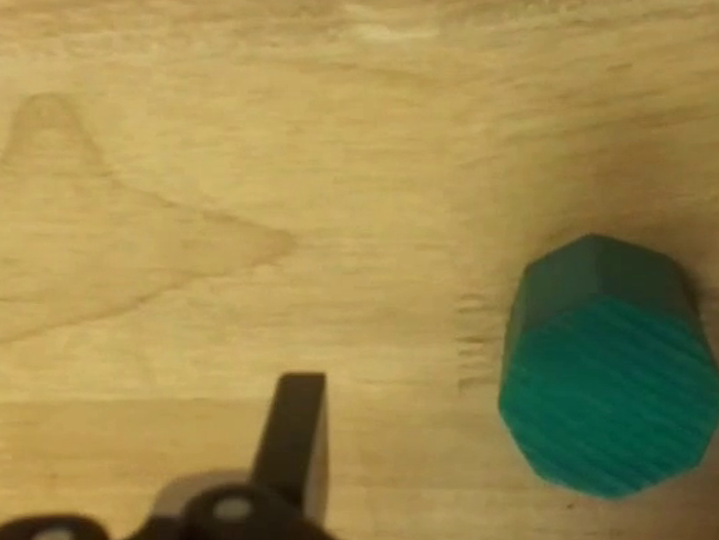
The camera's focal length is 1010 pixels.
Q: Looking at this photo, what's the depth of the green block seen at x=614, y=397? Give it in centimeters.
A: 17.4
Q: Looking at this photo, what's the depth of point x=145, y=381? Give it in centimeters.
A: 23.4
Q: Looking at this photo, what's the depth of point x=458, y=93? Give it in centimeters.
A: 20.0
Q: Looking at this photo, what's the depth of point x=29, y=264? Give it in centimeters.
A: 23.0
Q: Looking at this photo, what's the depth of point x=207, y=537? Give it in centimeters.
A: 11.0
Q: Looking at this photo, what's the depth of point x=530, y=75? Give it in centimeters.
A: 19.6
